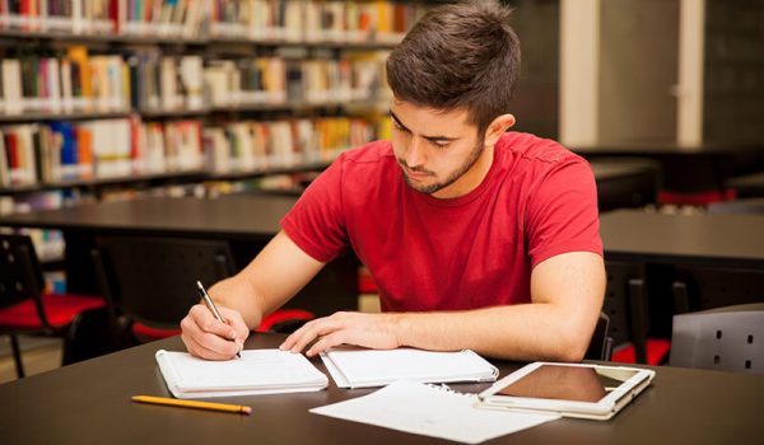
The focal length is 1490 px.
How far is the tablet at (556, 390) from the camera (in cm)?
166.8
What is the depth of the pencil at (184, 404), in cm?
166.9
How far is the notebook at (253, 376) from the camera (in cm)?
176.0
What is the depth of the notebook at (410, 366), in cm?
178.5
